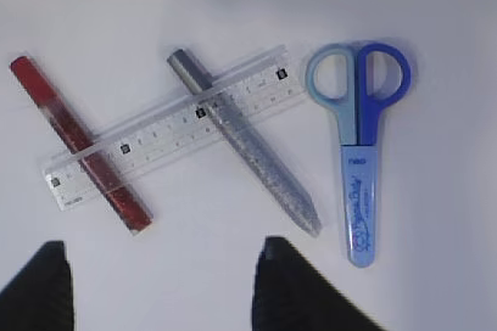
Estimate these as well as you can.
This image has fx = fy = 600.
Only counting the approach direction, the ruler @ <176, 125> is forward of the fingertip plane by 213 millimetres.
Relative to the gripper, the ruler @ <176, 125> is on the right.
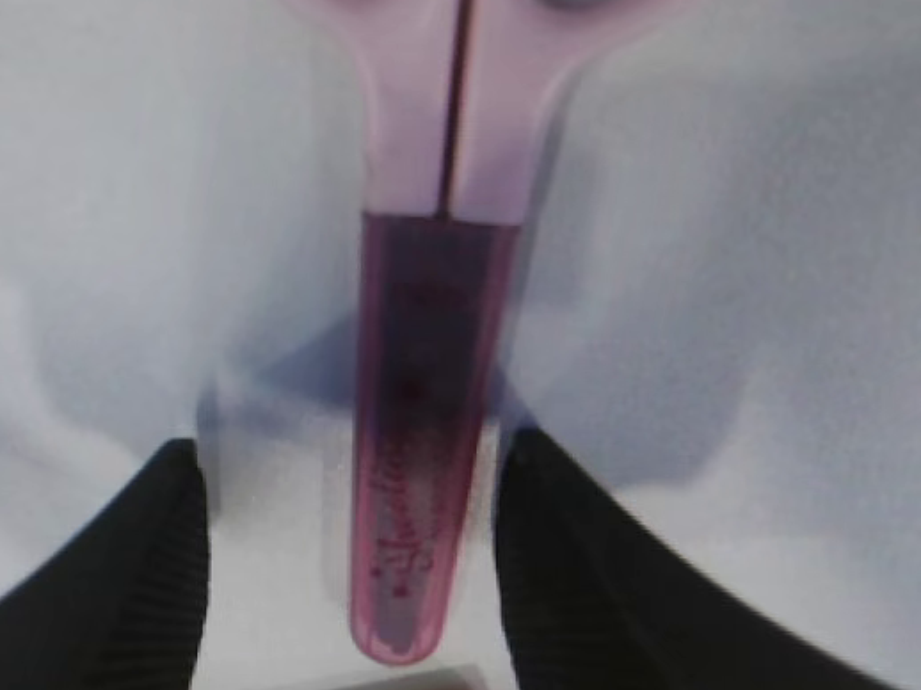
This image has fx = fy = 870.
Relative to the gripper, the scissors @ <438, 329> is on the right.
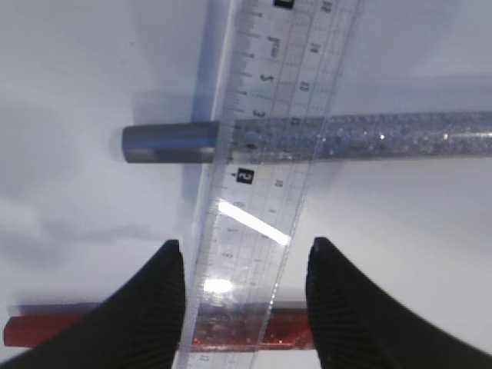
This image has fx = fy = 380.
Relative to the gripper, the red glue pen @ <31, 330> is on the left.
